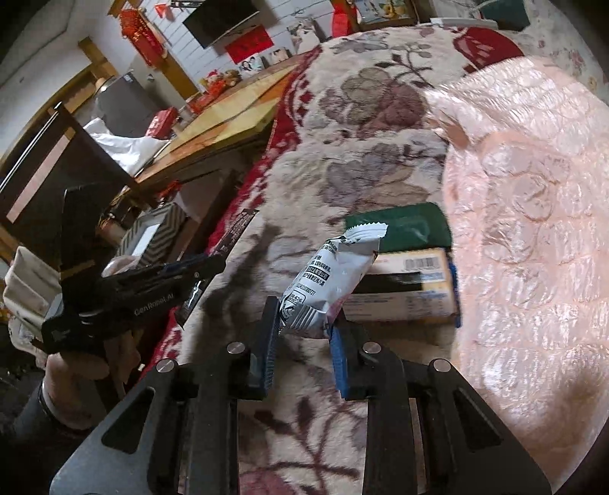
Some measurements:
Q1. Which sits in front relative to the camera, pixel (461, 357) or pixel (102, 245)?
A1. pixel (461, 357)

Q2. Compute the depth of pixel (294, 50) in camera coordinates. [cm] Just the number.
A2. 140.7

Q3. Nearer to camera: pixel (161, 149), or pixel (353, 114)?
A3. pixel (353, 114)

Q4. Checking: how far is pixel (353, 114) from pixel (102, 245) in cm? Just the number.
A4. 265.9

